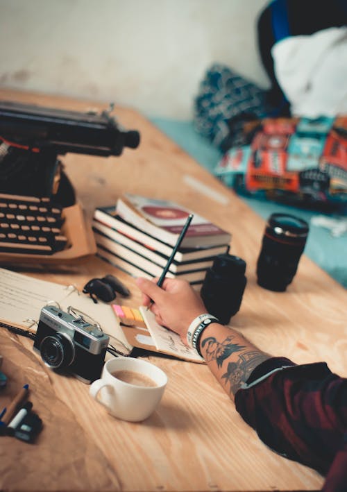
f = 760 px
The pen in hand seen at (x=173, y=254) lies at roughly 45.3 inches from the camera.
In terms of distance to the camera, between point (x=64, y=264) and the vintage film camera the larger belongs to point (x=64, y=264).
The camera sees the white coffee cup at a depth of 35.8 inches.
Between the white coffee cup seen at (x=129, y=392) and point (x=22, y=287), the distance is 12.1 inches.
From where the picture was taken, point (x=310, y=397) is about 36.7 inches away.
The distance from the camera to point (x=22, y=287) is 44.8 inches.
